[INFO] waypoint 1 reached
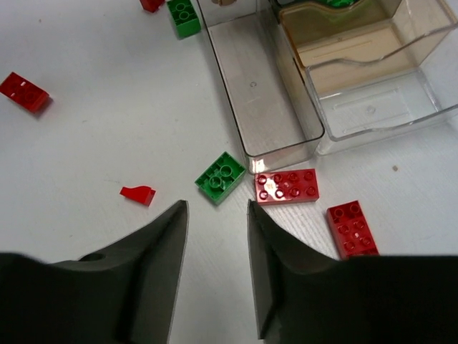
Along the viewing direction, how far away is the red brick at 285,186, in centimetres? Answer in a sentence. The red brick at 285,186 is at a depth of 29.0 centimetres.
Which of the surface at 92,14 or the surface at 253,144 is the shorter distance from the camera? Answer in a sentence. Comparing how far the surface at 92,14 and the surface at 253,144 are from the camera, the nearer is the surface at 253,144.
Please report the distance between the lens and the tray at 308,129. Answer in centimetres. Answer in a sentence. The photo places the tray at 308,129 at a depth of 30.4 centimetres.
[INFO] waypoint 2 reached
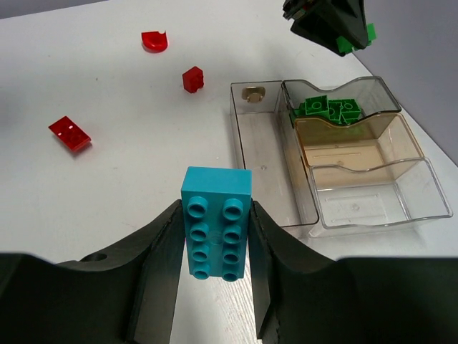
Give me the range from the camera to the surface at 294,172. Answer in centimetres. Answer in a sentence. The surface at 294,172 has a depth from the camera of 39.4 centimetres.
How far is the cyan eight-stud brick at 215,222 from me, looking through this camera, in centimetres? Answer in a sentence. The z-distance from the camera to the cyan eight-stud brick at 215,222 is 13.7 centimetres.
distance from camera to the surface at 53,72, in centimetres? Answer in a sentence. From the viewpoint of this photo, the surface at 53,72 is 51.3 centimetres away.
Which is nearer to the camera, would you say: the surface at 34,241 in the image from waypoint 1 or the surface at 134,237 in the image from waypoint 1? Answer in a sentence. Depth-wise, of the surface at 34,241 in the image from waypoint 1 and the surface at 134,237 in the image from waypoint 1, the nearer is the surface at 134,237 in the image from waypoint 1.
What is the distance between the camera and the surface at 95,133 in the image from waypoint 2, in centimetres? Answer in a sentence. The estimated depth of the surface at 95,133 in the image from waypoint 2 from the camera is 44.6 centimetres.
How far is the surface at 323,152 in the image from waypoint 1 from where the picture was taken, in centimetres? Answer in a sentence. The surface at 323,152 in the image from waypoint 1 has a depth from the camera of 30.1 centimetres.
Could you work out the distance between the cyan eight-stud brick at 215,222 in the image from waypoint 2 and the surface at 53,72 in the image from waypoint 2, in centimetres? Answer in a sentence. The 3D distance between the cyan eight-stud brick at 215,222 in the image from waypoint 2 and the surface at 53,72 in the image from waypoint 2 comes to 53.8 centimetres.
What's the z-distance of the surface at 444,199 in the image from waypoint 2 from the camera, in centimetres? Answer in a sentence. The depth of the surface at 444,199 in the image from waypoint 2 is 33.3 centimetres.
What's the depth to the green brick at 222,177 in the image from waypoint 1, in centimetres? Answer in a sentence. The camera sees the green brick at 222,177 in the image from waypoint 1 at a depth of 30.1 centimetres.
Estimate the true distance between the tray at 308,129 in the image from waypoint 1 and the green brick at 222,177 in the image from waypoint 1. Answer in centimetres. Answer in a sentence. The 3D distance between the tray at 308,129 in the image from waypoint 1 and the green brick at 222,177 in the image from waypoint 1 comes to 10.7 centimetres.
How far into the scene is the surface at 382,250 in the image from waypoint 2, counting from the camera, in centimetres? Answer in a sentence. Seen from the camera, the surface at 382,250 in the image from waypoint 2 lies at a depth of 36.8 centimetres.
